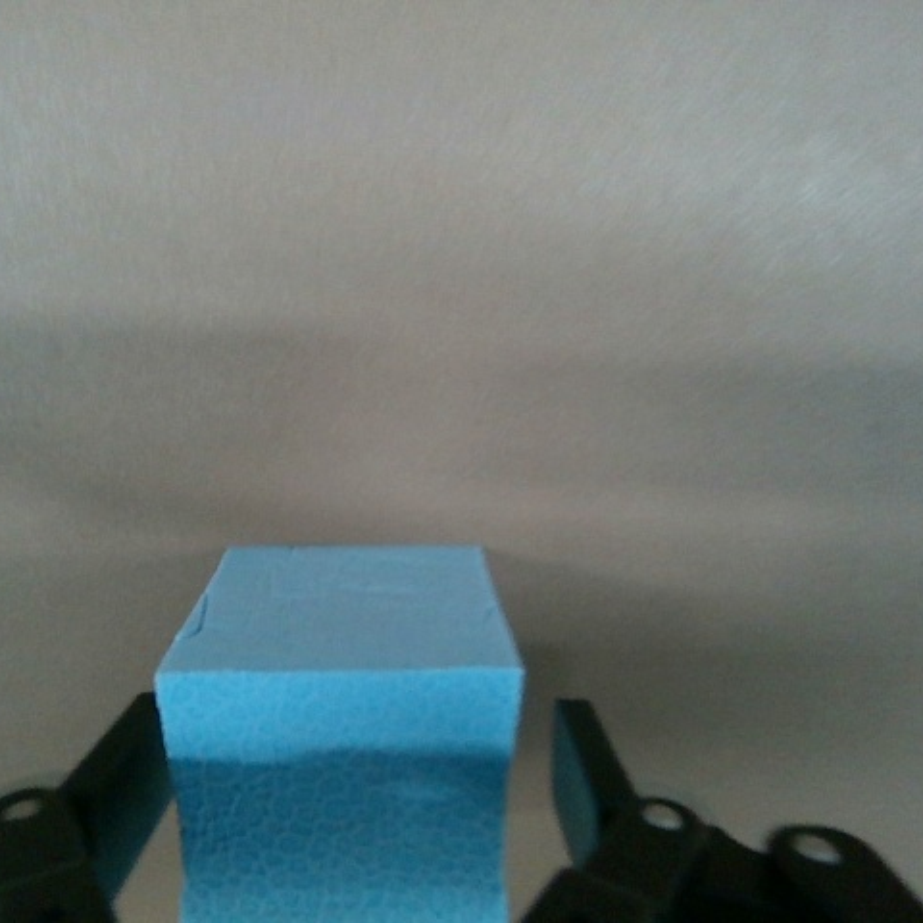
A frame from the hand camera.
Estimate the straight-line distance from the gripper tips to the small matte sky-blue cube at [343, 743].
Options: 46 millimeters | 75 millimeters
46 millimeters
